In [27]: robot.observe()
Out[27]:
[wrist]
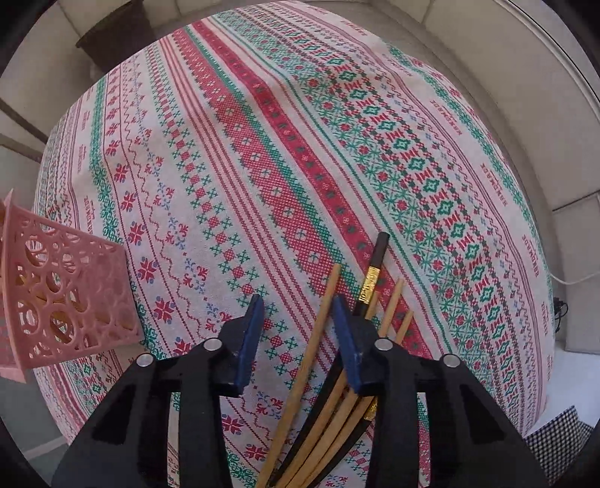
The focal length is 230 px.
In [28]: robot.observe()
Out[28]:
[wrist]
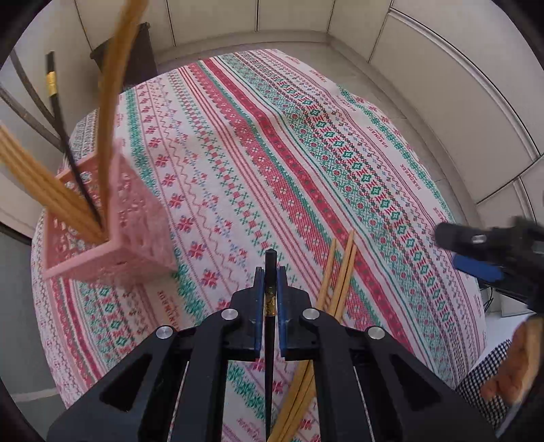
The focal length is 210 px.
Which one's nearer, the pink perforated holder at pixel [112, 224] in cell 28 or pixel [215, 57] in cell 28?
the pink perforated holder at pixel [112, 224] in cell 28

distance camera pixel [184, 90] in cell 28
24.8 centimeters

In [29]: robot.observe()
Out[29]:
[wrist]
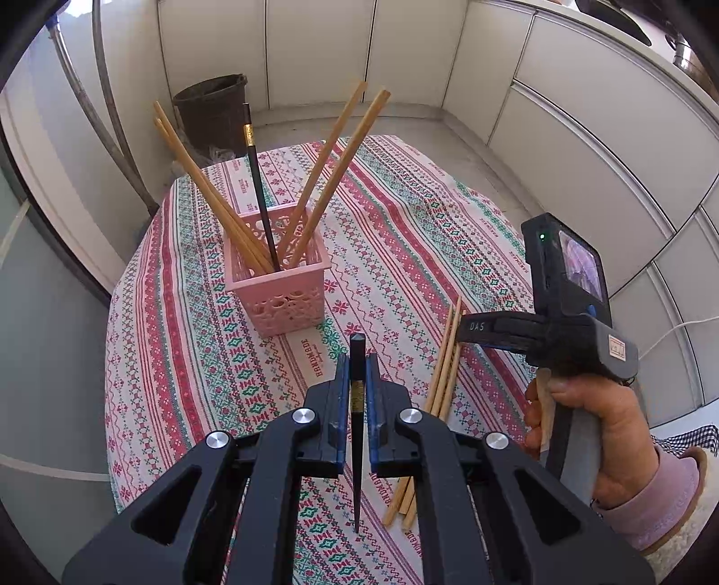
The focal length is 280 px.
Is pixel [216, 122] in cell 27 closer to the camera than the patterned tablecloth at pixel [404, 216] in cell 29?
yes

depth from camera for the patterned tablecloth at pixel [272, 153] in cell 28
21.9 centimeters

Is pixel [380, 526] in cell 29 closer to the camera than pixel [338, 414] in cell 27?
no

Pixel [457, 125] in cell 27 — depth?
14.7 centimeters

